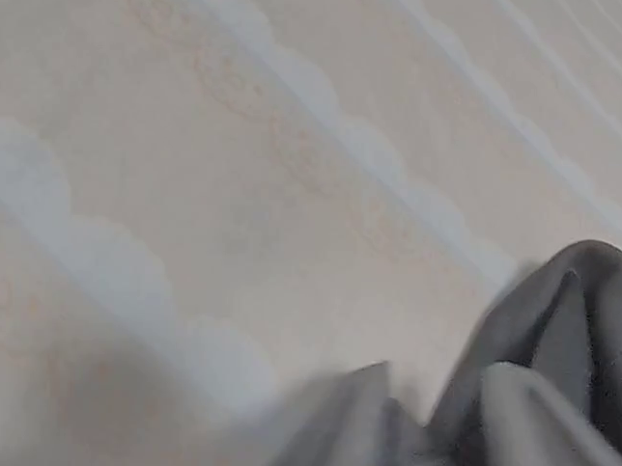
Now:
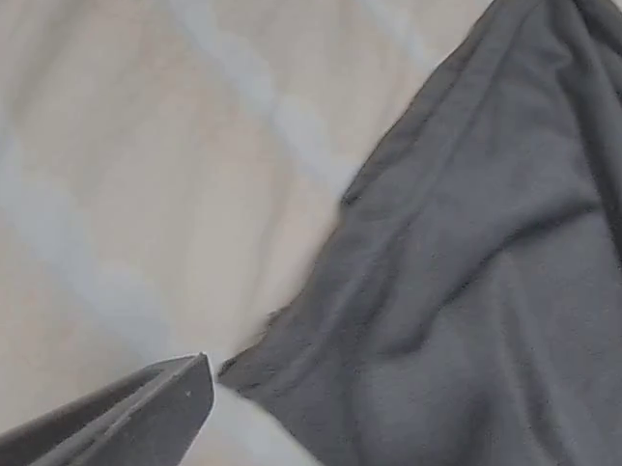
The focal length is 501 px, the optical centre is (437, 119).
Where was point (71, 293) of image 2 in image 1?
out of view
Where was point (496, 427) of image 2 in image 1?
out of view
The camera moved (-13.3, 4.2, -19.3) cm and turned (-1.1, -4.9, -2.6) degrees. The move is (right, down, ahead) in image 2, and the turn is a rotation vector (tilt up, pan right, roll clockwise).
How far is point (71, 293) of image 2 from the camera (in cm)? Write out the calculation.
Match in image 1: out of view, so can't triangulate
Estimated depth ≈ 9.9 cm
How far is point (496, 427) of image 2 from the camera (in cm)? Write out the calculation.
Match in image 1: out of view, so can't triangulate
Estimated depth ≈ 14.6 cm
